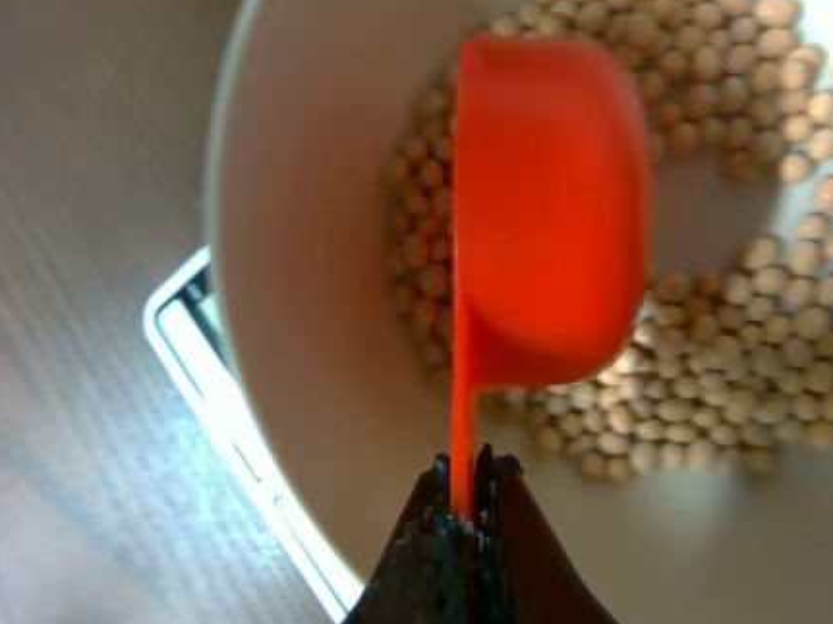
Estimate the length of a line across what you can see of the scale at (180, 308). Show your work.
True size ~ 11.5 cm
Edges: (170, 276), (317, 597)
Size in the image = sqrt((317 - 170)**2 + (597 - 276)**2) = 353 px
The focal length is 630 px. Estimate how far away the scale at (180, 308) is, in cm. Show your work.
Depth = focal length * true size / size in the image = 630 * 11.5 / 353 = 20.5 cm
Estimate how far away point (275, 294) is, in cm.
11.1
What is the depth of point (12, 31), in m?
0.225
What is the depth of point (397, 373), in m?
0.139
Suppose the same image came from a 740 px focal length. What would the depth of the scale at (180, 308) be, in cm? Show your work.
Depth = focal length * true size / size in the image = 740 * 11.5 / 353 = 24.1 cm
